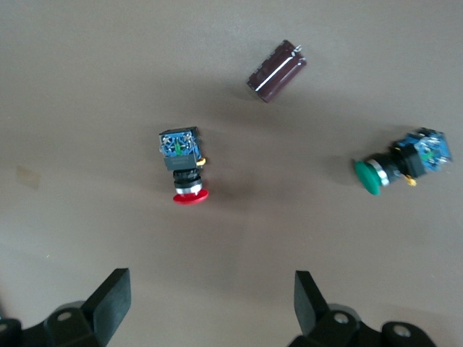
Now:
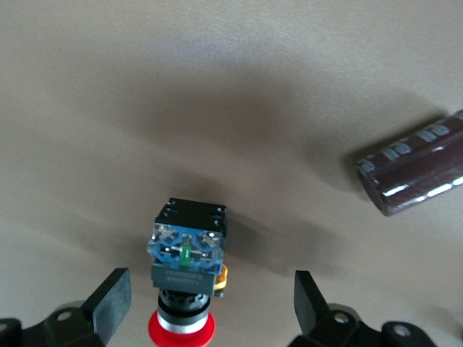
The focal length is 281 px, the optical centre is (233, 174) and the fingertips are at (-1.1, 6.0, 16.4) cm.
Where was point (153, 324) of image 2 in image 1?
[175, 195]
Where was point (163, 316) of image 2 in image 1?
[176, 186]
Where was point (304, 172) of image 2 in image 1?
[232, 98]
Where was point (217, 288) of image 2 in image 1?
[199, 164]
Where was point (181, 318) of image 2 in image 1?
[185, 184]
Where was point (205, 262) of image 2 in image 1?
[188, 150]
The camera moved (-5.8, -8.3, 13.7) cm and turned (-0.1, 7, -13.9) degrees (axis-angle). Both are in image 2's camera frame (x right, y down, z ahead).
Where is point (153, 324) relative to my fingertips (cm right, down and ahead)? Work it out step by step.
Same point in image 1: (175, 195)
Lens distortion: small
Without the rotation = (175, 195) rotated by (0.1, -7, 13.9) degrees = (135, 176)
Shift in y = 176 - 324 = -148 px
Pixels from centre = 176 - 174 = 2 px
Depth = (focal length × move down - pixels from centre × move ahead) / shift = (281 × (-8.3) - 2 × 13.7) / (-148) = (-2332.3 - 27.4) / (-148) = -2359.7 / (-148) = 15.9 cm
Right of the camera = (x - centre x) × depth / focal length = (153 - 233) × 15.9 / 281 = -4.5 cm
Down from the camera = (y - centre y) × depth / focal length = (324 - 174) × 15.9 / 281 = 8.5 cm
Offset = (right, down, depth) - fingertips = (-4.5, 8.5, 15.9) - (-1.1, 6.0, 16.4) = (-3.4, 2.5, -0.5) cm
Between the fingers? no
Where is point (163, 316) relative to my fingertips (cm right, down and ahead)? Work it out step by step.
Same point in image 1: (176, 186)
Lens distortion: small
Without the rotation = (176, 186) rotated by (0.1, -7, 13.9) degrees = (138, 167)
Shift in y = 167 - 316 = -149 px
Pixels from centre = 167 - 174 = -7 px
Depth = (focal length × move down - pixels from centre × move ahead) / shift = (281 × (-8.3) - (-7) × 13.7) / (-149) = (-2332.3 - (-95.9)) / (-149) = -2236.4 / (-149) = 15.0 cm
Right of the camera = (x - centre x) × depth / focal length = (163 - 233) × 15.0 / 281 = -3.7 cm
Down from the camera = (y - centre y) × depth / focal length = (316 - 174) × 15.0 / 281 = 7.6 cm
Offset = (right, down, depth) - fingertips = (-3.7, 7.6, 15.0) - (-1.1, 6.0, 16.4) = (-2.6, 1.6, -1.4) cm
Between the fingers? maybe
